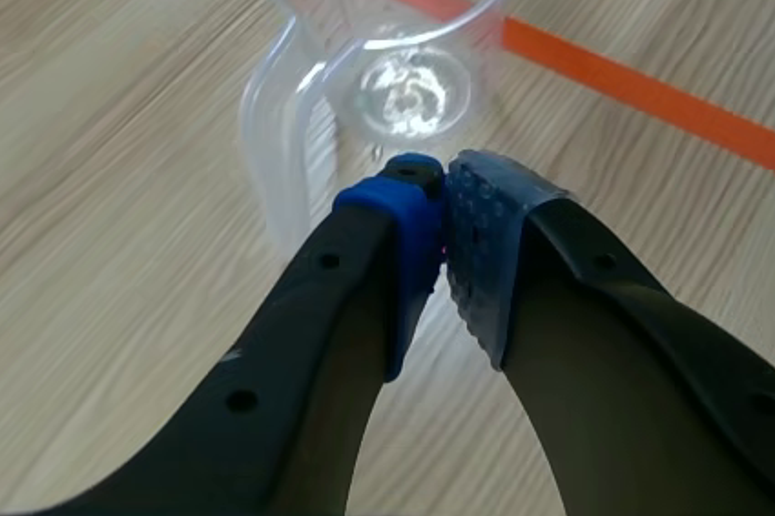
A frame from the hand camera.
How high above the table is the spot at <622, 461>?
17.7 cm
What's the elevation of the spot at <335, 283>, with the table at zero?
18.5 cm
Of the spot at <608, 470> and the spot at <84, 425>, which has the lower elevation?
the spot at <84, 425>
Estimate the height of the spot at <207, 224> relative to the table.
0.0 cm
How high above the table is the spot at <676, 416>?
19.0 cm
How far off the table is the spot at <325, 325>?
18.9 cm
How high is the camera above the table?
25.8 cm
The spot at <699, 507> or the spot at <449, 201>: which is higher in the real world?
the spot at <699, 507>
